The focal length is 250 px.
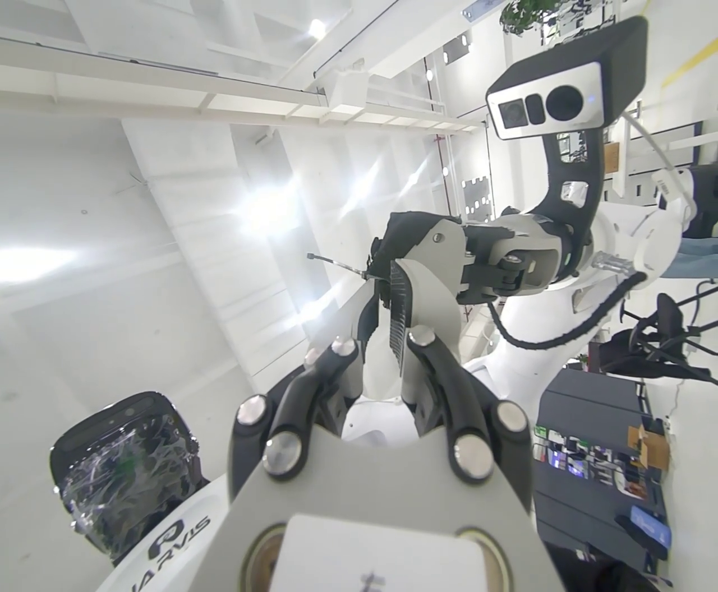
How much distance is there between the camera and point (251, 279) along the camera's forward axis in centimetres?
458.4

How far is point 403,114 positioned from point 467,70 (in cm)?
189.0

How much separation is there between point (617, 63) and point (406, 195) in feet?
22.169

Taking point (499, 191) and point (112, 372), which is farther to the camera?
point (499, 191)

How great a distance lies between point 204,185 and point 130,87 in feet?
4.331

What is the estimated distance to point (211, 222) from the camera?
4141mm

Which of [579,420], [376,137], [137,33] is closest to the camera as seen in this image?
[137,33]

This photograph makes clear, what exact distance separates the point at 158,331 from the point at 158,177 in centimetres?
233.6

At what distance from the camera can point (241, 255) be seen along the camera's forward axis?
4450 mm

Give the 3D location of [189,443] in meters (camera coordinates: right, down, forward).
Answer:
(-0.359, 0.313, 0.470)

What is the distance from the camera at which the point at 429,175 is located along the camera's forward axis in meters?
6.896

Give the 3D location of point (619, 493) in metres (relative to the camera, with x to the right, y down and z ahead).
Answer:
(3.799, 3.452, 3.954)

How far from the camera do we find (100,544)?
355mm

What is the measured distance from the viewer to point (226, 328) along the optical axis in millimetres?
4371

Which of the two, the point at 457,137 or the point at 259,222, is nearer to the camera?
the point at 259,222

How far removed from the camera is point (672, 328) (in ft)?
5.800

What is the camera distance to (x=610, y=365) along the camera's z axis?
2163mm

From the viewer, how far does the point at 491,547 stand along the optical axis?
0.047m

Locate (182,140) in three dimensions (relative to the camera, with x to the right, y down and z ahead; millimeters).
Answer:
(-3053, -2086, 3841)

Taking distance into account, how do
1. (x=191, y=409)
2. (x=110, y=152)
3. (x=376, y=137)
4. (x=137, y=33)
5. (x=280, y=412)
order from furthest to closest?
1. (x=376, y=137)
2. (x=191, y=409)
3. (x=110, y=152)
4. (x=137, y=33)
5. (x=280, y=412)

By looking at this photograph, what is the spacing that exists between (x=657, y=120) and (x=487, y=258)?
15.734 feet

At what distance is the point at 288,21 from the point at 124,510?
6.298 m
